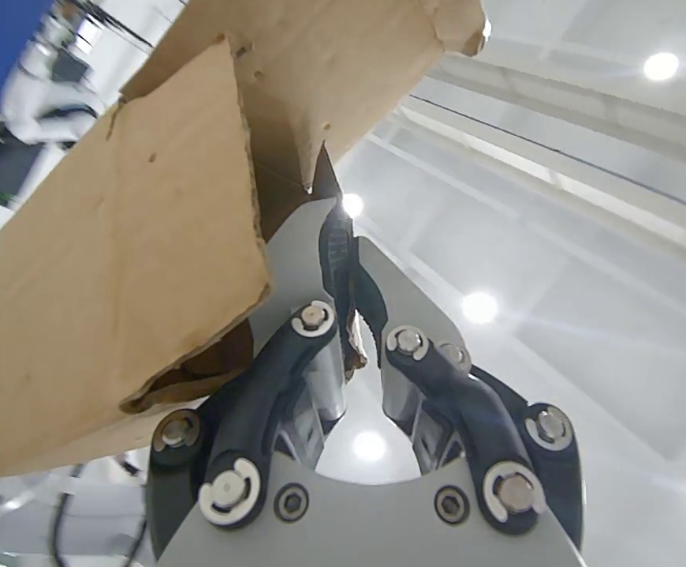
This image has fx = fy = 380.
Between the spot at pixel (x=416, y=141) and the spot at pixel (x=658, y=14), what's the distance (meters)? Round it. 4.21
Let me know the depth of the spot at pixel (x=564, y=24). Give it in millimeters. 4767
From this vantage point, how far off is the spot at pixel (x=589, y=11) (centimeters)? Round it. 445
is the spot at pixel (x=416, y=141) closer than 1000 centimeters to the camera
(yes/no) yes
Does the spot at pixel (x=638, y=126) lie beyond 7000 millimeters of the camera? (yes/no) no
